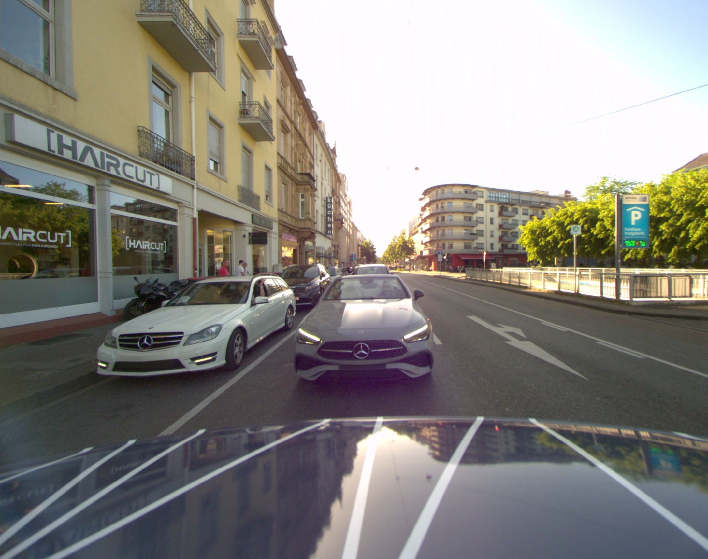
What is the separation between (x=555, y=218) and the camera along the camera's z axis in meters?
29.5

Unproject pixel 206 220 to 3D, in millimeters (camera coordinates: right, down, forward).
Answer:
(-6835, -2783, 14543)

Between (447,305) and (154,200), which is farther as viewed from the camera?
(447,305)

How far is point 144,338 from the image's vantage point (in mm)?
4331

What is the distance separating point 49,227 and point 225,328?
11687 millimetres

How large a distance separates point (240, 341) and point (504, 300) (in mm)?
11937

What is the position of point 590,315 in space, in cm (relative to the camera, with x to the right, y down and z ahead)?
(780, 118, 913)

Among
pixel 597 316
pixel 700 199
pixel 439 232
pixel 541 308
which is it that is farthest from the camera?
pixel 439 232

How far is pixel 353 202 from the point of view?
79.6m

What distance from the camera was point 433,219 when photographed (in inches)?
2481

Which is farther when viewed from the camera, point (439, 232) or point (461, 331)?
point (439, 232)

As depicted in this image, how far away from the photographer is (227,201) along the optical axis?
44.0ft

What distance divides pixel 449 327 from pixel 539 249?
2966 cm

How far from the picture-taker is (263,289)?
640cm

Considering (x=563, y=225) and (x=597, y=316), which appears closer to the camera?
(x=597, y=316)

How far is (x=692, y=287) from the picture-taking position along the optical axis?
9.10 meters

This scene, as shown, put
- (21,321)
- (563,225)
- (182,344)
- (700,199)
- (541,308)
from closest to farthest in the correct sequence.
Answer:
1. (182,344)
2. (21,321)
3. (541,308)
4. (700,199)
5. (563,225)

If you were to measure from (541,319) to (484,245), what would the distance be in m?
59.0

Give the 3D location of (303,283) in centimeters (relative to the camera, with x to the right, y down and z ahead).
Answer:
(-177, 11, 1098)

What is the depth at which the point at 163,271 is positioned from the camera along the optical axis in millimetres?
11976

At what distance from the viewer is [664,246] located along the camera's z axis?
18.6m

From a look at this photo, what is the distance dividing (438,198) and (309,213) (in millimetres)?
42440

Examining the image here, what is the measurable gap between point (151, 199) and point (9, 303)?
4405mm
